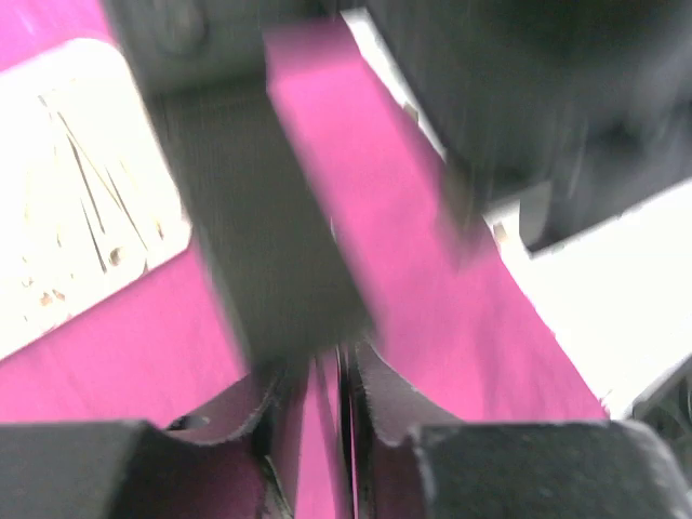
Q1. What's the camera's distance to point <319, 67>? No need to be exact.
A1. 319 mm

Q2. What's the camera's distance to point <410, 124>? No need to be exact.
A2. 323 mm

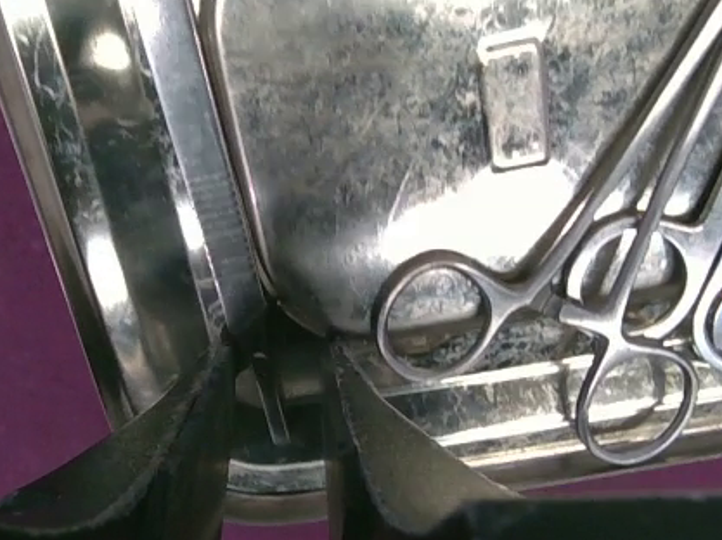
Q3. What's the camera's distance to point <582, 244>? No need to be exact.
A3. 143 mm

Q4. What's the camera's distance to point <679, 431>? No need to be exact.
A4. 158 mm

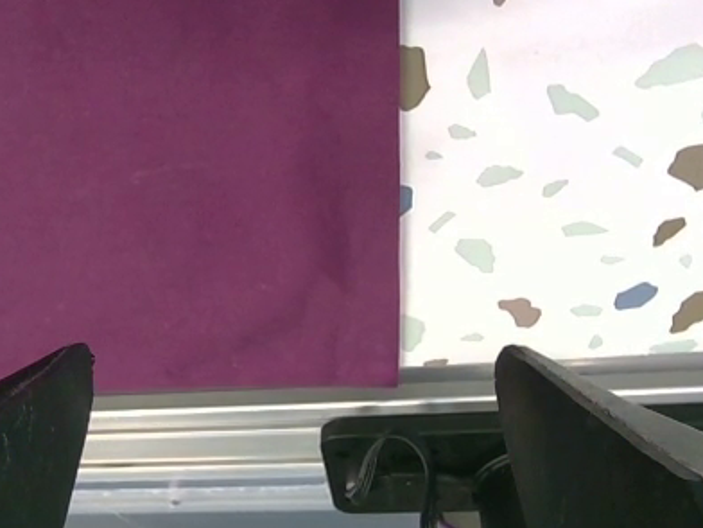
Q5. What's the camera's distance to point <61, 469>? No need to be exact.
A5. 125 mm

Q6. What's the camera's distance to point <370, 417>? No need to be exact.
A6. 319 mm

